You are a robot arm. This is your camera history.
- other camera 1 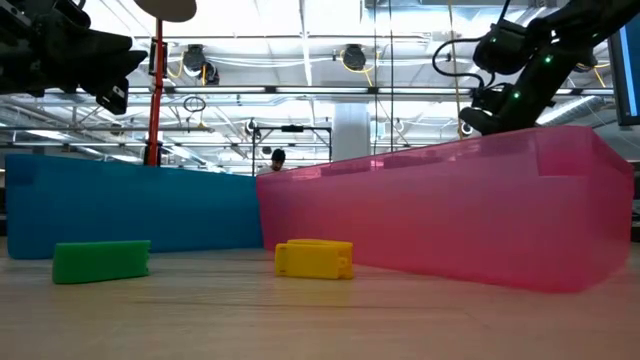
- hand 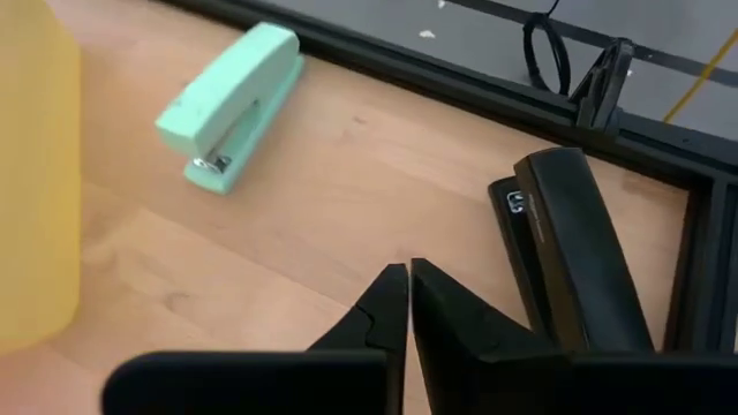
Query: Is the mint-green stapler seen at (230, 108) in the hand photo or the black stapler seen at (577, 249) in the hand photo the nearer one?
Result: the black stapler
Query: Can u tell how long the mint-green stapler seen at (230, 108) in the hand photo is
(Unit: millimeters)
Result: about 115 millimetres
